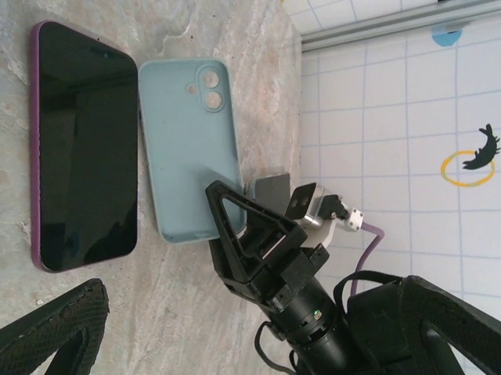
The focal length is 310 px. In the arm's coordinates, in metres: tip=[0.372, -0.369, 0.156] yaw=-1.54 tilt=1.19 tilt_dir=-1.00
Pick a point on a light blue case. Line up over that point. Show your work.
Light blue case: pixel (190, 137)
Going straight down, the gripper lands at: (8, 257)
Gap right in the picture: about 0.119 m
Gap up in the picture: about 0.079 m
Picture right, in the arm's axes = (cos(yaw), sin(yaw)) = (cos(-1.54), sin(-1.54)) = (0.031, -1.000)
Picture up, in the arm's axes = (-sin(yaw), cos(yaw)) = (1.000, 0.031)
Move = gap right * picture right + gap up * picture up = 0.119 * (0.031, -1.000) + 0.079 * (1.000, 0.031) = (0.083, -0.117) m
Goal = tip + move = (0.372, -0.369) + (0.083, -0.117) = (0.455, -0.486) m
Length of the move = sqrt(0.083^2 + (-0.117)^2) = 0.143 m
Lined up before moving (within 0.02 m)? 0.143 >= 0.02, so no
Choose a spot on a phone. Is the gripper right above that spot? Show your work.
Phone: pixel (84, 109)
Going straight down, the gripper lands at: (8, 257)
Gap right in the picture: about 0.040 m
Gap up in the picture: about 0.086 m
Picture right, in the arm's axes = (cos(yaw), sin(yaw)) = (cos(-1.54), sin(-1.54)) = (0.031, -1.000)
Picture up, in the arm's axes = (-sin(yaw), cos(yaw)) = (1.000, 0.031)
Move = gap right * picture right + gap up * picture up = 0.040 * (0.031, -1.000) + 0.086 * (1.000, 0.031) = (0.087, -0.037) m
Goal = tip + move = (0.372, -0.369) + (0.087, -0.037) = (0.459, -0.406) m
Length of the move = sqrt(0.087^2 + (-0.037)^2) = 0.095 m
Lined up (within 0.02 m)? 0.095 >= 0.02, so no
